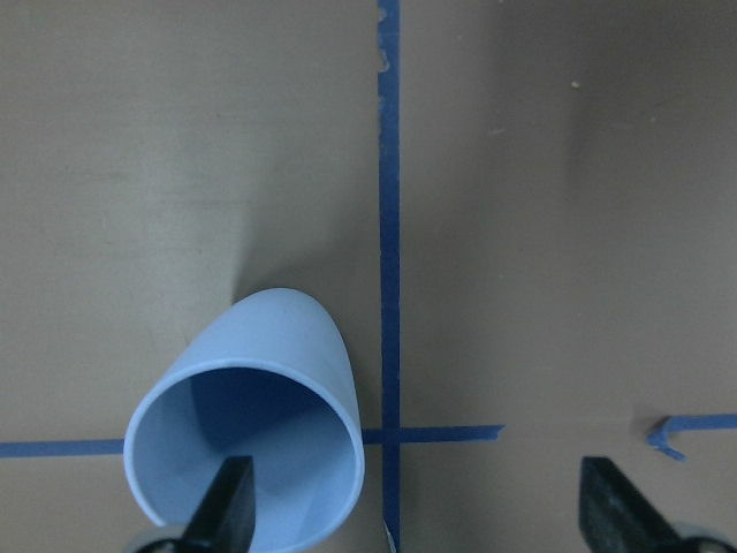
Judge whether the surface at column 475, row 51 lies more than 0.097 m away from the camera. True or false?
True

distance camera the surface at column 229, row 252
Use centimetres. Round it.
The surface at column 229, row 252 is at a depth of 27 cm.

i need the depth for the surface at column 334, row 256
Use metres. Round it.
Looking through the camera, the surface at column 334, row 256 is about 0.27 m away.

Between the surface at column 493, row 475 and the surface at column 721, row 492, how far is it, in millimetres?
Taking depth into account, the surface at column 721, row 492 and the surface at column 493, row 475 are 143 mm apart.

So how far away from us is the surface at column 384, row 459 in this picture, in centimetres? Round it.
Looking through the camera, the surface at column 384, row 459 is about 31 cm away.

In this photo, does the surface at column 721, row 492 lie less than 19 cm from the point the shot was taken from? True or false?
False

